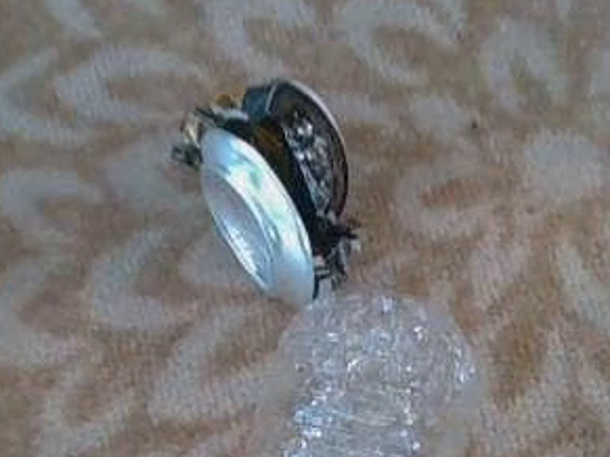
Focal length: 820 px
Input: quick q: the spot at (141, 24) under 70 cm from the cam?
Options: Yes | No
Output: Yes
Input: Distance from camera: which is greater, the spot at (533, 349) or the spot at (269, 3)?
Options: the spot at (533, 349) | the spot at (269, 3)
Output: the spot at (269, 3)
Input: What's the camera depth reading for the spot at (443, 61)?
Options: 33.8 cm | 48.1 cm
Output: 33.8 cm
